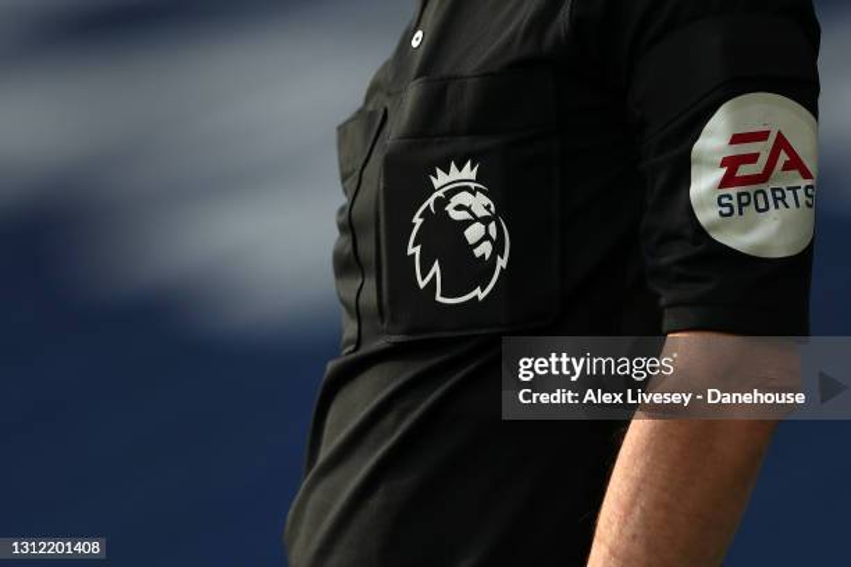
distance camera the ea sports patch at (x=757, y=175)
In m, please. Just the number.
1.025
What's the camera depth reading for the premier league lion badge at (x=459, y=238) (m)? Just the number.
1.148
Range to the chest pocket at (x=470, y=207) (m)? Just the number.
1.138
Estimate the camera's range to the spot at (x=492, y=427). In m, please. Just the number.
1.124
Compute the depth of the spot at (x=459, y=60) in camera coordinates. In m, please. Just the number.
1.164
